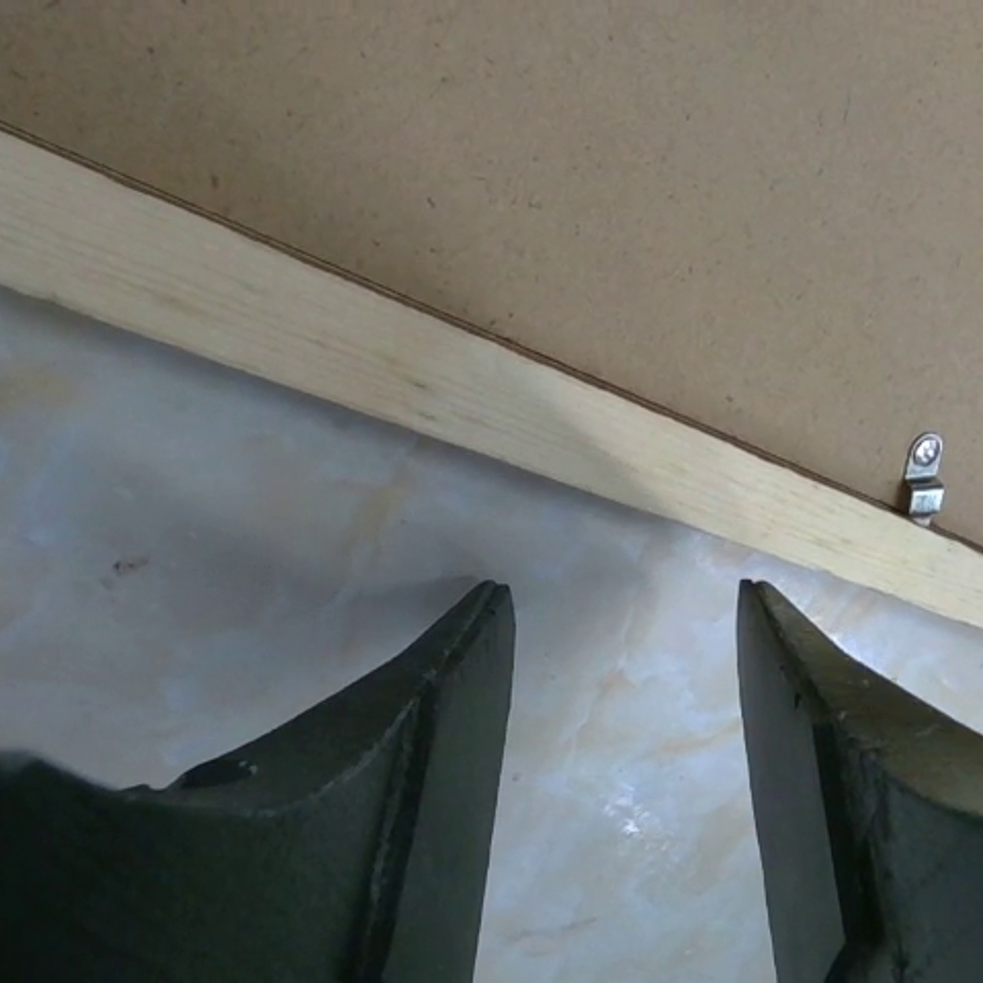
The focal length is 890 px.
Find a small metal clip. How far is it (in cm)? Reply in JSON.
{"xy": [920, 490], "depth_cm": 17.0}
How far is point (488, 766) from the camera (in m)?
0.122
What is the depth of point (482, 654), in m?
0.118
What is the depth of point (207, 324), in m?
0.110
